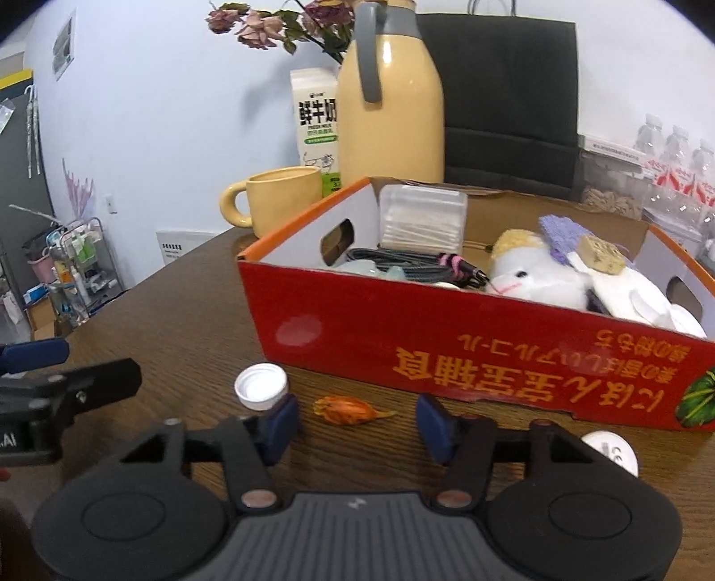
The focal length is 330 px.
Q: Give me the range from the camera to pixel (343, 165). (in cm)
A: 38.7 cm
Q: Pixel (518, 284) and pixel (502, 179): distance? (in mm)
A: 347 mm
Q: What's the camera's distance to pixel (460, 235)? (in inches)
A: 11.6 in
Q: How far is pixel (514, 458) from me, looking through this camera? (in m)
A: 0.082 m
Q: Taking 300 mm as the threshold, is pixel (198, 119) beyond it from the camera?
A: yes
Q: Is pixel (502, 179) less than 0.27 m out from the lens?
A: no
